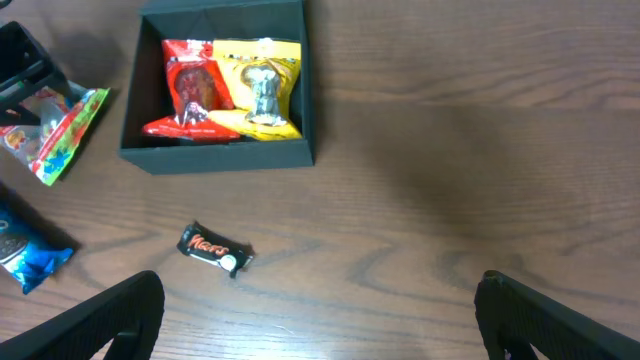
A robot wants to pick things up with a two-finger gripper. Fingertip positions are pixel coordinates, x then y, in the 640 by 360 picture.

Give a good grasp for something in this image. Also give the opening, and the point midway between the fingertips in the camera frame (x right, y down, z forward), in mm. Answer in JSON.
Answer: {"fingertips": [[202, 270], [221, 235]], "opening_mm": 43, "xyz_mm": [-118, 84, 365]}

